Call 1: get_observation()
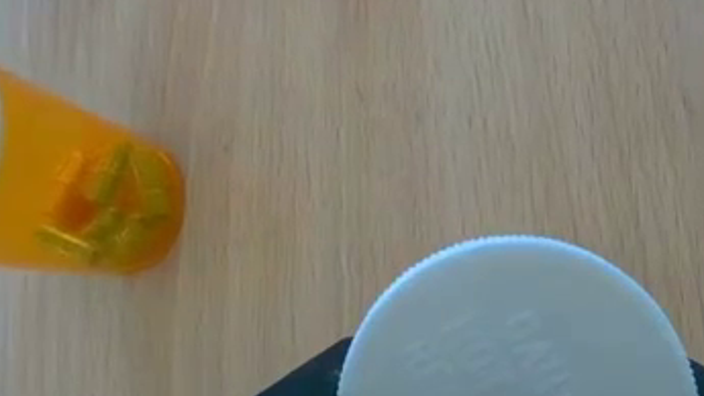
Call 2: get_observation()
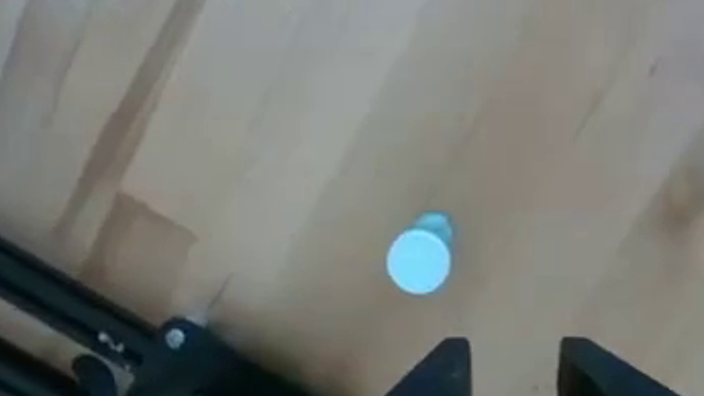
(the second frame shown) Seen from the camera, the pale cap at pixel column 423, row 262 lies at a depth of 10.9in.
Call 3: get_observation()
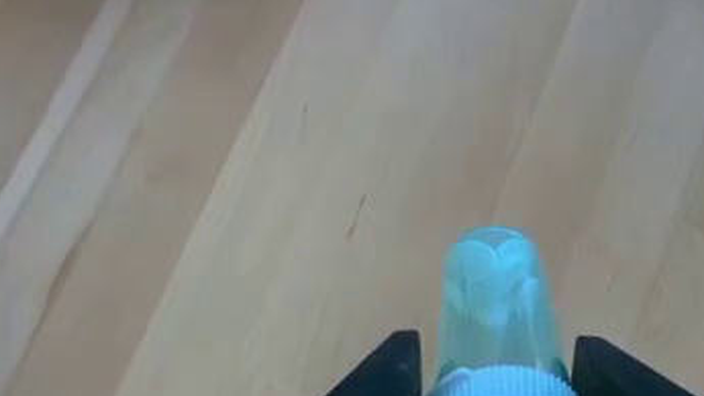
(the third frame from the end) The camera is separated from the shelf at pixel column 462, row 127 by 6.5in.
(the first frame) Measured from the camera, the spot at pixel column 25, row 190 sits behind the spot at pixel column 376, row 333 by 2.3in.
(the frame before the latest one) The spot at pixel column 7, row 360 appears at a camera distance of 14.8in.
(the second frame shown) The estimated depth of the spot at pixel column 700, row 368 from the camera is 12.5in.
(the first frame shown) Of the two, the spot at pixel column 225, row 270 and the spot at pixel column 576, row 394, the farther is the spot at pixel column 225, row 270.
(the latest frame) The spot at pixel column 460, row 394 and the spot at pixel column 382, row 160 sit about 10.8in from each other.
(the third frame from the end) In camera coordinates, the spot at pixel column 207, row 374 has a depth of 7.0in.
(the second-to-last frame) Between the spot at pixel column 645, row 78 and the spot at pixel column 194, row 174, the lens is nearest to the spot at pixel column 645, row 78.
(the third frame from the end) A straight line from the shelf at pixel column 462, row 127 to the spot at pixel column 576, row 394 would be 3.8in long.
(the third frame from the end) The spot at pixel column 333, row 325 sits 6.6in from the camera.
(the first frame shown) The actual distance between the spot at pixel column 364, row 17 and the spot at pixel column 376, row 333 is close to 4.6in.
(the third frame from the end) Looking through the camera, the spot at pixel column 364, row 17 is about 7.2in away.
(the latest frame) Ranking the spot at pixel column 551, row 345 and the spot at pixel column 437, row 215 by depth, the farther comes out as the spot at pixel column 437, row 215.
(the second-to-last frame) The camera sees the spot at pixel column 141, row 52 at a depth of 13.8in.
